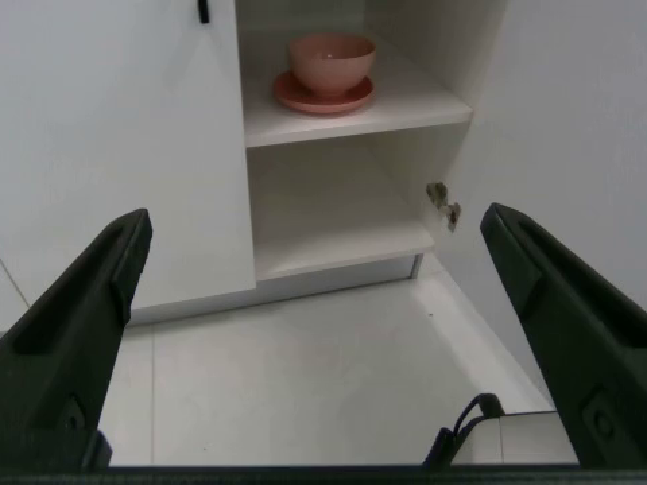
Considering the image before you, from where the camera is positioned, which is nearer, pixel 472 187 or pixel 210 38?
pixel 210 38

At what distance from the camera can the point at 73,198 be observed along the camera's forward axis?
57.9 centimetres

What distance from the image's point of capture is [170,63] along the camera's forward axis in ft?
1.686

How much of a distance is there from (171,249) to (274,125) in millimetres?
251

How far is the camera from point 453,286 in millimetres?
945

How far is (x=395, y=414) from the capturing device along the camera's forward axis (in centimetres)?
74.5

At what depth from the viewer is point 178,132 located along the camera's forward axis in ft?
1.864

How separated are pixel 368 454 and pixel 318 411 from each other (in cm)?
10.3

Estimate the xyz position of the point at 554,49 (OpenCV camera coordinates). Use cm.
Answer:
(28.2, -23.7, 56.2)

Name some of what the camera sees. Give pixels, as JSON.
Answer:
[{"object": "bowl", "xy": [332, 59]}]

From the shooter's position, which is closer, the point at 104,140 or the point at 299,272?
the point at 104,140

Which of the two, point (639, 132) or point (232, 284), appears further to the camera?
point (232, 284)

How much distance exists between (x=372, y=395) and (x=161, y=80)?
593 millimetres

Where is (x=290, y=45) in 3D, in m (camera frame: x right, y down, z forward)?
(-0.054, -0.316, 0.705)

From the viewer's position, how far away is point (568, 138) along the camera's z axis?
22.58 inches

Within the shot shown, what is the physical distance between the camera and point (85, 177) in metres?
0.565

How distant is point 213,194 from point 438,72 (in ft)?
1.468

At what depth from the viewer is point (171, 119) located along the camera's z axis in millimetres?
555
